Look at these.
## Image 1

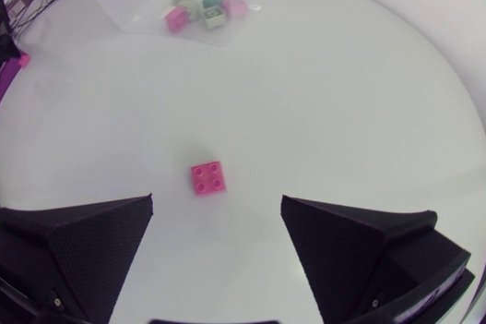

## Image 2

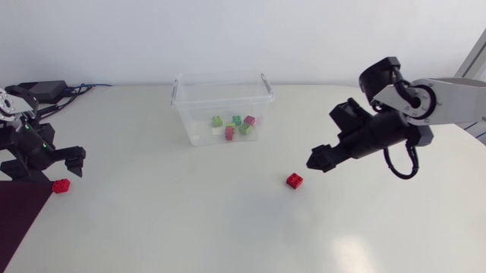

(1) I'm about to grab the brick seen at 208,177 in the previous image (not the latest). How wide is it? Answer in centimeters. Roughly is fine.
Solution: ~3 centimetres
